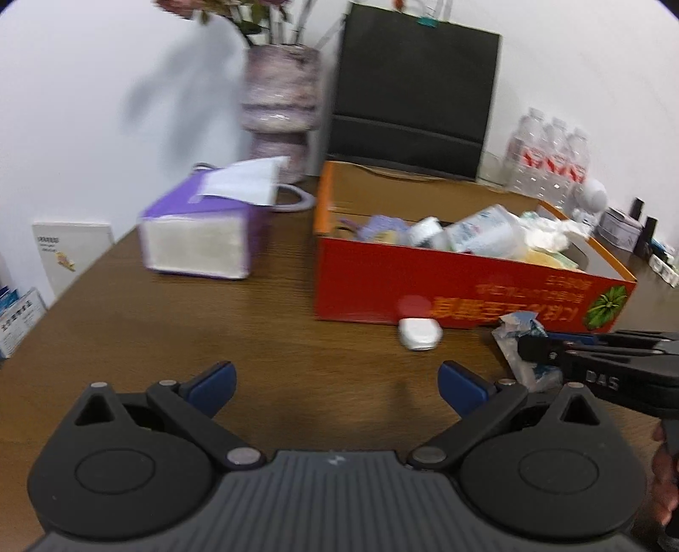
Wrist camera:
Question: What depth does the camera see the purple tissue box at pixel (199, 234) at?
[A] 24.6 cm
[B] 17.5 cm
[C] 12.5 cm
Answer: A

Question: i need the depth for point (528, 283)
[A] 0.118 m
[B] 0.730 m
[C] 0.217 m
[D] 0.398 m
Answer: C

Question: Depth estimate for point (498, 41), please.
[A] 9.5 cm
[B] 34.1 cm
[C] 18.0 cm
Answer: B

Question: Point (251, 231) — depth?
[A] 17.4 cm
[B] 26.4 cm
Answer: B

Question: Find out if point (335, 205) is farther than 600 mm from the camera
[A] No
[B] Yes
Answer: A

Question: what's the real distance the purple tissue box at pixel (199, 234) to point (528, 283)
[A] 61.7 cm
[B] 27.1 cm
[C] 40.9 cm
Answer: B

